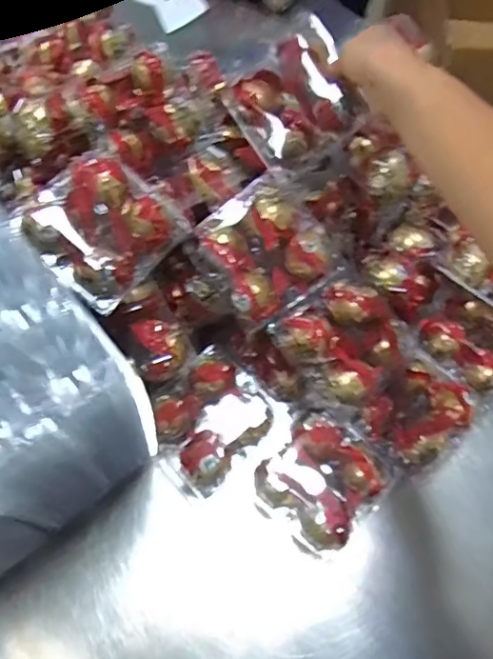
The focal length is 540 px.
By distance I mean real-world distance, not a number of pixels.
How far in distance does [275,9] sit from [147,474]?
2.464 feet

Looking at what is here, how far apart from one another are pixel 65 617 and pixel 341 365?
1.120 feet

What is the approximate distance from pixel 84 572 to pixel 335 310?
343mm

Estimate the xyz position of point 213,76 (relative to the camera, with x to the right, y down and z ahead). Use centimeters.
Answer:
(-4.4, -34.2, 72.3)

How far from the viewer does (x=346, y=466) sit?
1.668ft

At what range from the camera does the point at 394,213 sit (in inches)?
26.33

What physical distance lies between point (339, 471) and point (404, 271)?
0.694ft

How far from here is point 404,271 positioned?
551 mm

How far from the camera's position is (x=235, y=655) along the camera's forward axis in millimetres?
484

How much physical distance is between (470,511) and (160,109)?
51.9 centimetres

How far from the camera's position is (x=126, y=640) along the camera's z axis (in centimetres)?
48.8

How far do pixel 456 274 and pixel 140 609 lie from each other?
44.5 centimetres

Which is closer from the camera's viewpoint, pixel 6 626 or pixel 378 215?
pixel 6 626

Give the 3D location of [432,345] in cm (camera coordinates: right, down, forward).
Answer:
(20.0, 1.7, 57.7)

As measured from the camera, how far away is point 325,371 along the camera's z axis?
0.50m

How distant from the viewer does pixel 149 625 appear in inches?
19.53

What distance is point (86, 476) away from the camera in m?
0.45

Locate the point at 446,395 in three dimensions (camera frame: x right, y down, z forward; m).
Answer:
(0.202, 0.067, 0.543)

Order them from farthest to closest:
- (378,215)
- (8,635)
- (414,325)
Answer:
(378,215) > (414,325) > (8,635)

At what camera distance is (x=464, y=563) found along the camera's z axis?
1.757 feet

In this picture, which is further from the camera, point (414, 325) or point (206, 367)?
point (414, 325)

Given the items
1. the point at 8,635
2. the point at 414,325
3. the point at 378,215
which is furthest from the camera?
the point at 378,215

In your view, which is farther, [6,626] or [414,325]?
[414,325]
